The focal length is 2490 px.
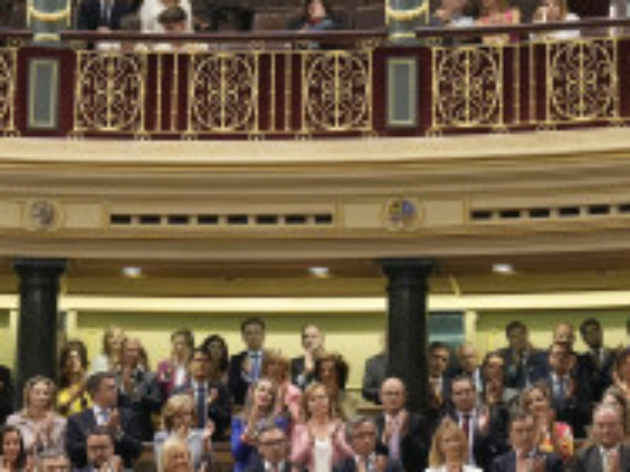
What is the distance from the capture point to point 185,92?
16.2 meters

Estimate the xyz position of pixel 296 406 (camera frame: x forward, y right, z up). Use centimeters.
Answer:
(1239, -9, -85)

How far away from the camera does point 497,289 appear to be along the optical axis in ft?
57.3

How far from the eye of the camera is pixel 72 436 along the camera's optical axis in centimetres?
1216

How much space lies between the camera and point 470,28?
1602 centimetres

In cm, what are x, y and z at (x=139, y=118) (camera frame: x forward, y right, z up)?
(1618, -115, 76)

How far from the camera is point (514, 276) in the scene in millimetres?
17287

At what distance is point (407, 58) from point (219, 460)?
405 cm

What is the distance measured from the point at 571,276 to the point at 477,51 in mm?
2087

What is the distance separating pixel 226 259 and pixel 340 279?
1597 millimetres

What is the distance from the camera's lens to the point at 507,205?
619 inches

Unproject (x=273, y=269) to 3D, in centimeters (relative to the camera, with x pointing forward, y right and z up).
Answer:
(1653, -28, -22)

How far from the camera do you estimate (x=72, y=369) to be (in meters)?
13.3

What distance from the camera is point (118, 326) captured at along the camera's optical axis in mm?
17834

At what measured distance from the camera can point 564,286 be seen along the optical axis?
1745 cm

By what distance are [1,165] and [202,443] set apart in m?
4.42
